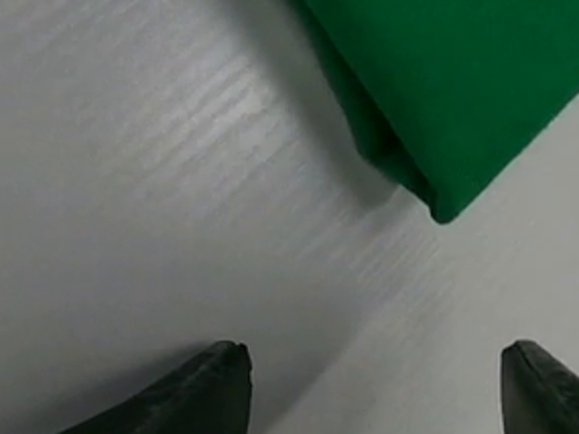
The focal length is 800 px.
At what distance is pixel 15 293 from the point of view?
0.132 metres

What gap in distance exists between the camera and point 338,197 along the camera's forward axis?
15.8 centimetres

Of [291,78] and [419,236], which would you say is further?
[419,236]

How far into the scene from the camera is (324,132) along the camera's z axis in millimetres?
153

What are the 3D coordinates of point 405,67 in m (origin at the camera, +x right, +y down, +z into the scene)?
(0.021, -0.026, 0.140)

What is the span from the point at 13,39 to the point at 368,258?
7.7cm

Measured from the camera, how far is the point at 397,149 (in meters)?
0.157

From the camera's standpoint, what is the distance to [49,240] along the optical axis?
0.133 m

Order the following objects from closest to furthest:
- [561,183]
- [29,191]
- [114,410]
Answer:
[114,410]
[29,191]
[561,183]

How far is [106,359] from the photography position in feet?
0.462

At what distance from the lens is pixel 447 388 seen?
7.19 inches

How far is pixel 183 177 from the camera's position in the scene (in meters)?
0.142

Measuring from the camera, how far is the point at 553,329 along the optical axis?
0.647 feet

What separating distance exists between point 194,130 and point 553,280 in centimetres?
10.3

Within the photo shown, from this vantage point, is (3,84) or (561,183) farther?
(561,183)

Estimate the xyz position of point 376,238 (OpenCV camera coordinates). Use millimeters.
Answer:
(18, 4, 164)

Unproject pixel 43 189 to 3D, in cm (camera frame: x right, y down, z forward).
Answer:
(-3.8, -0.4, 13.1)

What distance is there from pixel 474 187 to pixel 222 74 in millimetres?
52

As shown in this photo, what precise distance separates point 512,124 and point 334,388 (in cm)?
6.6

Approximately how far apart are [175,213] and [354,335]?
0.048 metres

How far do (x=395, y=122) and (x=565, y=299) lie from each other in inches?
3.29

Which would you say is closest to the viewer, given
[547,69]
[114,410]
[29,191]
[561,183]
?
[114,410]

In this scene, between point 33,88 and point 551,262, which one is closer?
point 33,88
